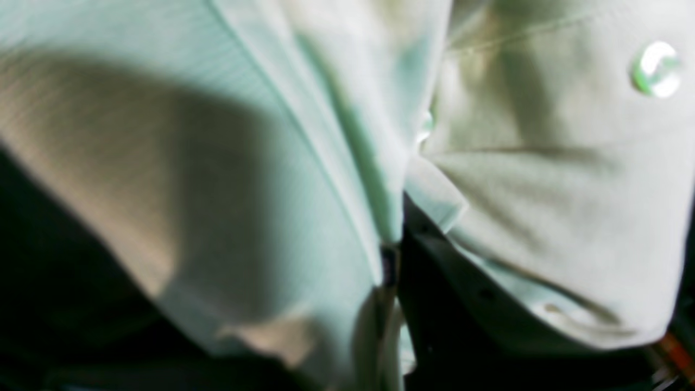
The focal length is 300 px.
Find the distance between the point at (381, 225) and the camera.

Around 8.7cm.

